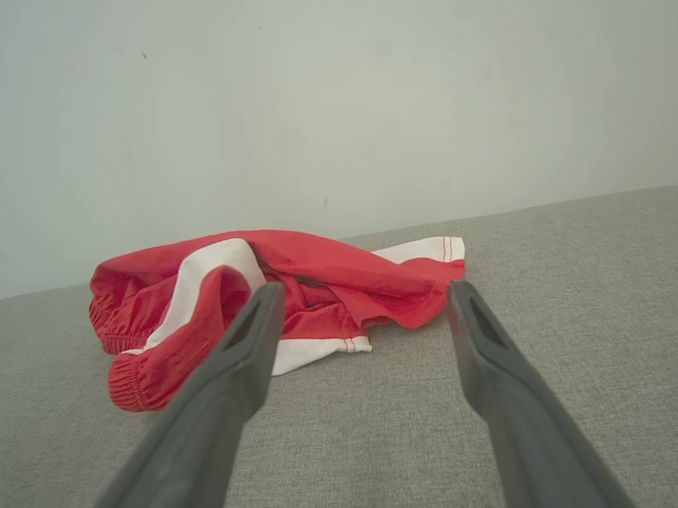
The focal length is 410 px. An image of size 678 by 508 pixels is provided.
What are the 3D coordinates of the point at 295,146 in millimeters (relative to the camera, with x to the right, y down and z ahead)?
(-62, -159, 620)

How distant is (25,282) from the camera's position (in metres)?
0.79

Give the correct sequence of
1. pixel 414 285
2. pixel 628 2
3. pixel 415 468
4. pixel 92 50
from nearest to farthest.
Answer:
1. pixel 415 468
2. pixel 414 285
3. pixel 628 2
4. pixel 92 50

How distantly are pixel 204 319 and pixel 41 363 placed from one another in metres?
0.22

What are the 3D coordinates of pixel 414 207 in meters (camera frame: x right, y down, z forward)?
(0.119, -0.073, 0.629)

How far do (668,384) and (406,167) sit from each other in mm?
466

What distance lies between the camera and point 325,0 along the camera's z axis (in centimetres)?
53.9

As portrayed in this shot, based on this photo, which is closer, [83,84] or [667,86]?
[667,86]

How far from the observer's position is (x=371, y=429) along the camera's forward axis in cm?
22.0

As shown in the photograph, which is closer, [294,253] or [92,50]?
[294,253]

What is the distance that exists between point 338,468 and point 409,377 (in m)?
0.07

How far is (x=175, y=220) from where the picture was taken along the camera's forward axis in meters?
0.69

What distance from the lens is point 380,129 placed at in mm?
592

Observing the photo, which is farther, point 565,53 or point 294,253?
point 565,53

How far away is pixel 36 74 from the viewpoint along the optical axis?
630 mm

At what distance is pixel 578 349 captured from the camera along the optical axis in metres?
0.23

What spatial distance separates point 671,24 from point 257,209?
24.48 inches

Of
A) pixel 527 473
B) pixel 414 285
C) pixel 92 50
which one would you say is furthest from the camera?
pixel 92 50

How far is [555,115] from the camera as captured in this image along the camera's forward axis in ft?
1.80

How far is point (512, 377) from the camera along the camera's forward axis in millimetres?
76

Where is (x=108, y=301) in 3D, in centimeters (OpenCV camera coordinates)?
(-18.9, 4.0, 35.2)

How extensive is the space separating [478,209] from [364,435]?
1.564ft

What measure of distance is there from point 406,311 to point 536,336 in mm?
86
